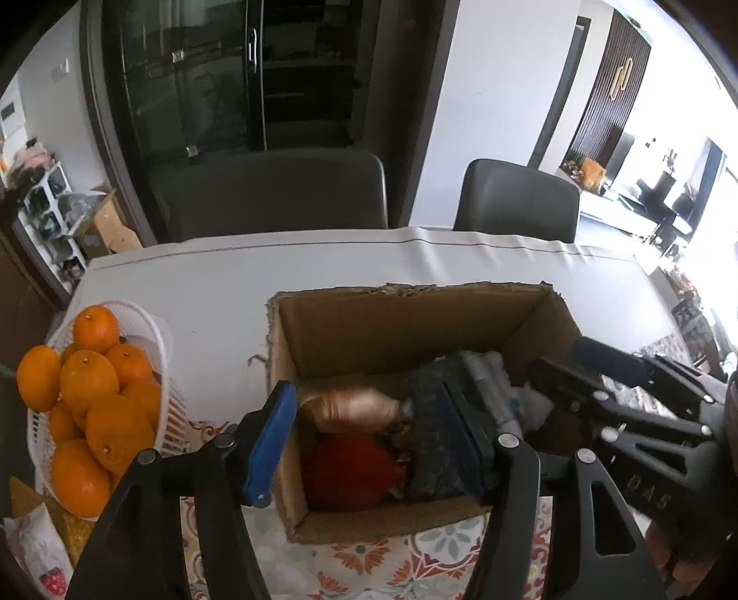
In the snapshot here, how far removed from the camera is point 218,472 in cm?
6.1

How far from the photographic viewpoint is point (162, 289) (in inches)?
13.68

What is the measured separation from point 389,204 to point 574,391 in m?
1.592

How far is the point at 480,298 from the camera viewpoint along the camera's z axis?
0.678 feet

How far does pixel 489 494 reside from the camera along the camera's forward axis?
62 mm

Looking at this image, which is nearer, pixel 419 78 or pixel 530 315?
pixel 530 315

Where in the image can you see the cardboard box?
(415,323)

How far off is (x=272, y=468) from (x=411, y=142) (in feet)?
4.577

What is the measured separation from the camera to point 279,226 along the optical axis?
17.02 inches

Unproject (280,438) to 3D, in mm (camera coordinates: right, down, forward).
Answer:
(-31, 46, 94)

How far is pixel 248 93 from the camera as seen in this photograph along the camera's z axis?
0.845 meters

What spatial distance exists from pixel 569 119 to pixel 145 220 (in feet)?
11.092

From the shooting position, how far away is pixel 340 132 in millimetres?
1810

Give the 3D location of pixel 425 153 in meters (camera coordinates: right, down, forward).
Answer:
(0.272, -0.735, 1.130)

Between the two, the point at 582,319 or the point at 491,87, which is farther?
the point at 491,87

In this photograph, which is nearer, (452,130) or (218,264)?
(218,264)

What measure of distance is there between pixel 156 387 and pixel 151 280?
0.229 metres

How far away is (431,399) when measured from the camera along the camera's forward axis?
0.220 m
